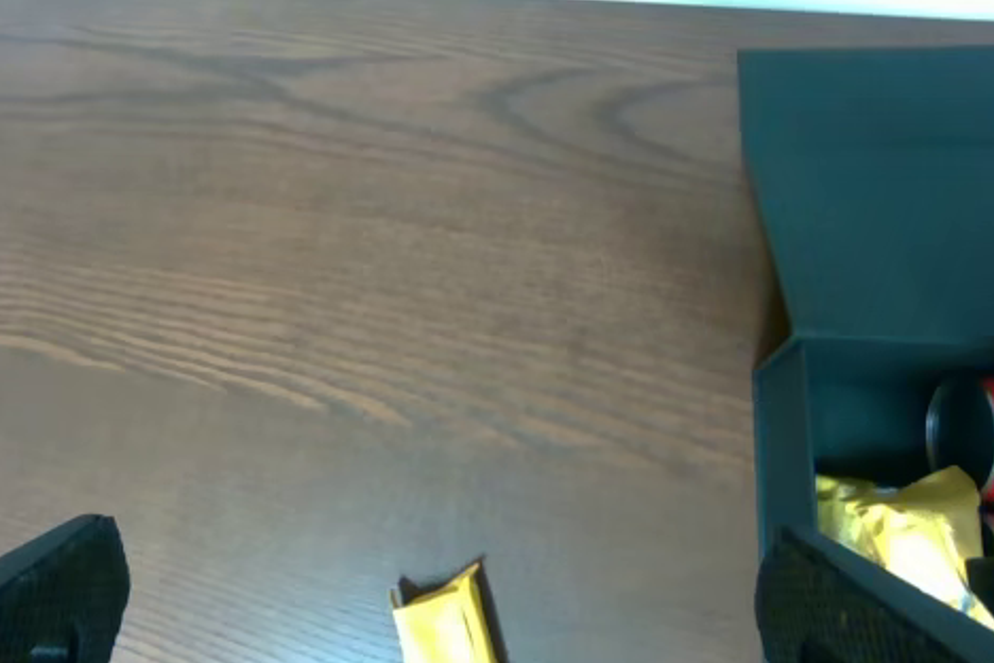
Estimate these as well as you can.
Along the approach axis only, how far from the fingertips to the can at (986,438)? (in inches)

8 inches

How far is the yellow packet at (442,627) from the fingertips, broken down into sideways, up-down and forward-back? (in inches)

Right by 0 inches, down by 10 inches and forward by 8 inches

Quick one: is the can at (986,438) leftward of the tool tip?

No

